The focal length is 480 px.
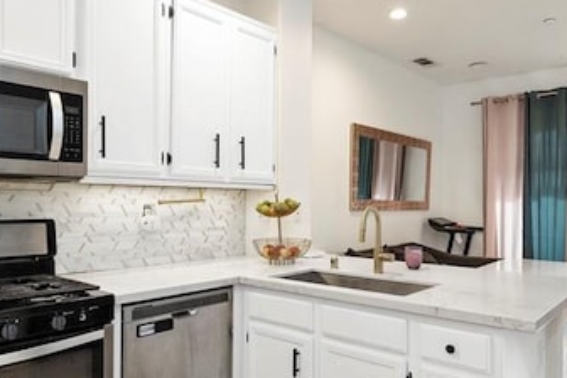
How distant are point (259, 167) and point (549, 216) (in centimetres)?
369

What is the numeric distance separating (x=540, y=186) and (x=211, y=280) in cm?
432

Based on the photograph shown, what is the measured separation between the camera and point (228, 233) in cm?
329

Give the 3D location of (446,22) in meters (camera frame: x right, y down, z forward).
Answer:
(1.35, -1.37, 4.01)

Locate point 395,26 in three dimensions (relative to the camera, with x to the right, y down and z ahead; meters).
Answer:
(0.95, -1.37, 4.09)

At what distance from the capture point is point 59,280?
214cm

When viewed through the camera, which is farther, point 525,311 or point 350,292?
point 350,292

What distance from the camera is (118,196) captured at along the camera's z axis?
2.68 meters

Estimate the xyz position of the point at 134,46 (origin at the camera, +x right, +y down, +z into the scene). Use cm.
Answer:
(-75, -72, 245)

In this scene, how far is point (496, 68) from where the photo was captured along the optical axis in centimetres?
529

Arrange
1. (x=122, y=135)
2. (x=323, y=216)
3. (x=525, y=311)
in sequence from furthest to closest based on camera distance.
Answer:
(x=323, y=216) > (x=122, y=135) > (x=525, y=311)

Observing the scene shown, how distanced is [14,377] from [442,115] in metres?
5.57

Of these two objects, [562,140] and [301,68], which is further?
[562,140]

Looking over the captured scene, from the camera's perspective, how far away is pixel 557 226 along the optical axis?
5111mm

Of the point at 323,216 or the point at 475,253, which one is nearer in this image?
the point at 323,216

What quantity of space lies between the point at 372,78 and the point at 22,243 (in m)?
3.59

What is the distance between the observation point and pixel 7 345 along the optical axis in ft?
5.26

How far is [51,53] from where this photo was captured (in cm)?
212

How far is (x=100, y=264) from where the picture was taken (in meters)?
2.57

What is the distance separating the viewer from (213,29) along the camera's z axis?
284 centimetres

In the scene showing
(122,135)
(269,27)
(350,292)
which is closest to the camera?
(350,292)

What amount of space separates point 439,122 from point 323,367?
15.1 ft

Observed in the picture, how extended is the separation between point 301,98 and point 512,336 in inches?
86.6
